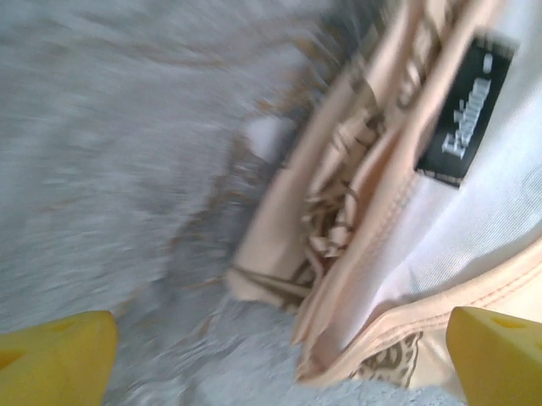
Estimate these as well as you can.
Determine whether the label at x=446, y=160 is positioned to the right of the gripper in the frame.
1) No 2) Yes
2) Yes
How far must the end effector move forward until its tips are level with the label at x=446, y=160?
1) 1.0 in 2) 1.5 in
2) 1.5 in
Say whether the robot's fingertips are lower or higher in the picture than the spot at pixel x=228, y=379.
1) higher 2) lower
1) higher
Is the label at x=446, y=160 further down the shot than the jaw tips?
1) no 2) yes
1) no
